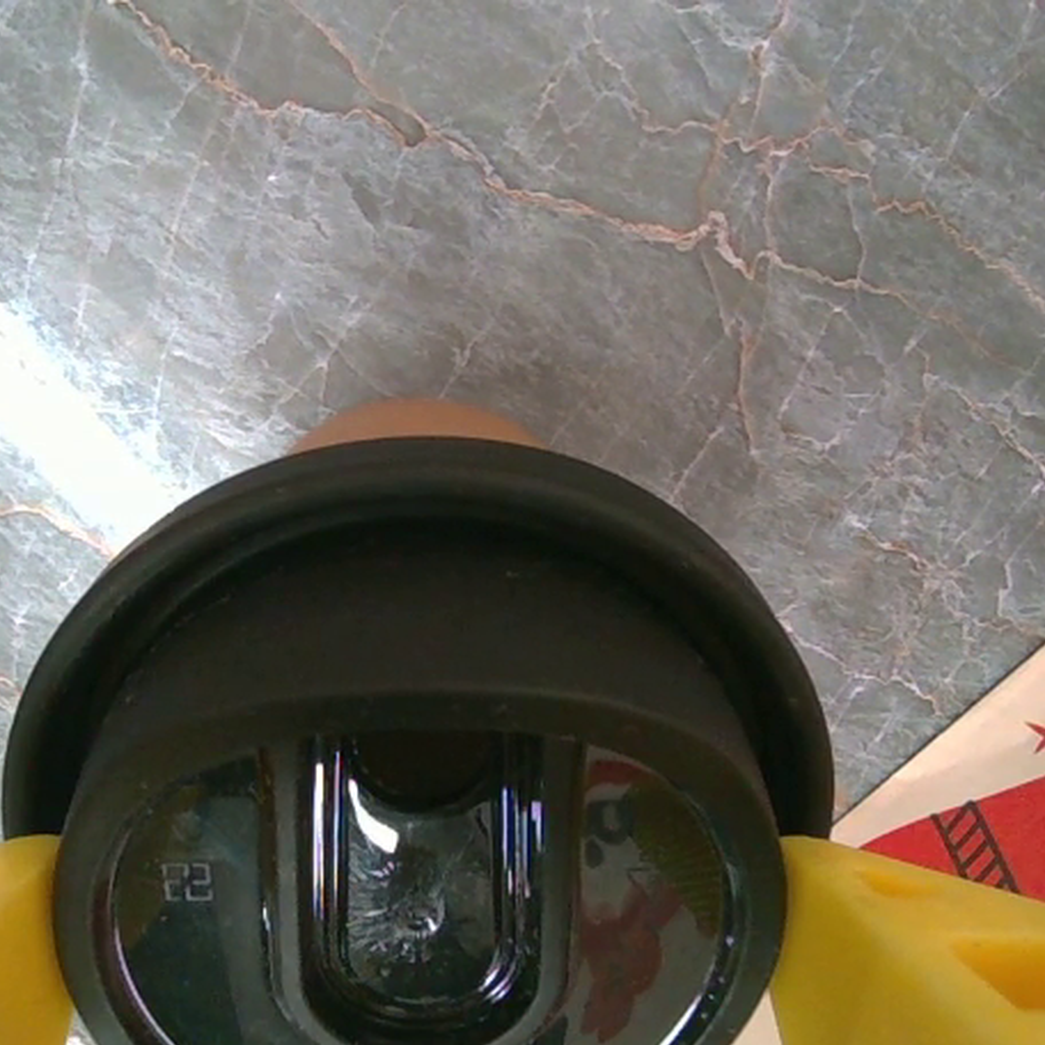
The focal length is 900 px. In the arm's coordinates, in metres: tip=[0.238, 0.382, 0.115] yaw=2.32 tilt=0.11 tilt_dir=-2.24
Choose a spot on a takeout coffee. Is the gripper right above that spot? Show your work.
Takeout coffee: at (415, 759)
Going straight down, the gripper lands at: (425, 879)
Gap right in the picture: about -0.001 m
Gap up in the picture: about 0.018 m
Picture right, in the arm's axes = (cos(yaw), sin(yaw)) = (cos(2.32), sin(2.32)) = (-0.681, 0.732)
Picture up, in the arm's axes = (-sin(yaw), cos(yaw)) = (-0.732, -0.681)
Move = gap right * picture right + gap up * picture up = -0.001 * (-0.681, 0.732) + 0.018 * (-0.732, -0.681) = (-0.012, -0.013) m
Goal = tip + move = (0.238, 0.382) + (-0.012, -0.013) = (0.226, 0.369) m
Length of the move = sqrt((-0.012)^2 + (-0.013)^2) = 0.018 m
Lined up (within 0.02 m)? 0.018 < 0.02, so yes
